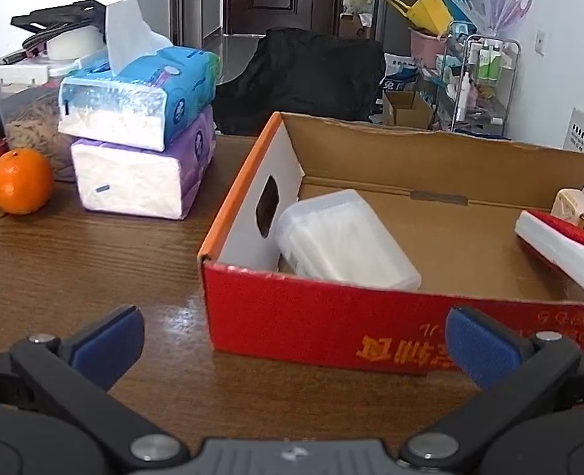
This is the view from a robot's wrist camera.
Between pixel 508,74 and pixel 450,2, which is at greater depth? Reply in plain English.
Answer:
Of pixel 508,74 and pixel 450,2, the more distant from the viewpoint is pixel 450,2.
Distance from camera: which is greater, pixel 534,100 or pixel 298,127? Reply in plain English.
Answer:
Looking at pixel 534,100 and pixel 298,127, the one further back is pixel 534,100.
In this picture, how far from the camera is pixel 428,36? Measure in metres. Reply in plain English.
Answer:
The range from the camera to pixel 428,36 is 2.27 m.
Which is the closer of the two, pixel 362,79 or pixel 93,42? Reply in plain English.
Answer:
The nearer to the camera, of pixel 362,79 and pixel 93,42, is pixel 93,42.
